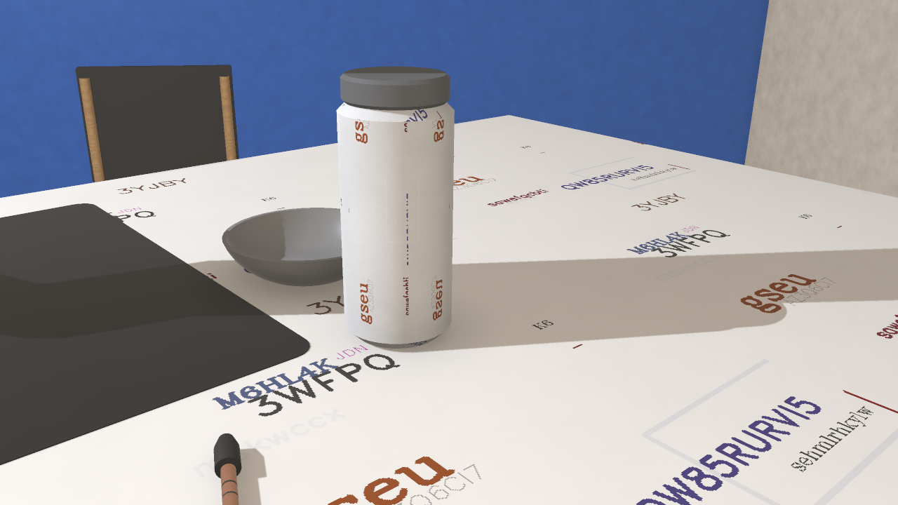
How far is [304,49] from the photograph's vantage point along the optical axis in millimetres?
3318

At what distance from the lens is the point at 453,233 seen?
2.089ft

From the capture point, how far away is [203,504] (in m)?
0.320

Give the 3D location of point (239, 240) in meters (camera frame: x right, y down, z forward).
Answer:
(-0.149, -0.009, 0.555)

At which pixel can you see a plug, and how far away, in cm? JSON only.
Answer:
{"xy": [228, 467], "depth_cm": 32.9}

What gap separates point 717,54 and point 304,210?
3480mm

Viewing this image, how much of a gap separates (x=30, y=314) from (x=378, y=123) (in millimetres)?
261

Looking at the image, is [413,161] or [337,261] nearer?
[413,161]

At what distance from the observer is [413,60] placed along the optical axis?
3.419m

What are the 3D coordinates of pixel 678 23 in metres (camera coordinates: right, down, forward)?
(1.052, -1.049, 3.579)

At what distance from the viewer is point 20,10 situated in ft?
10.076

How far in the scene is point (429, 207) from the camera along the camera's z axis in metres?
0.420

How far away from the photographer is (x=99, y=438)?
1.192 feet

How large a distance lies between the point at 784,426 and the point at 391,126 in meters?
0.244

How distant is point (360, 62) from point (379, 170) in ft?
10.148

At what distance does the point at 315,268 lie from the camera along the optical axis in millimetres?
497

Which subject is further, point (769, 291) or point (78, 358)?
point (769, 291)
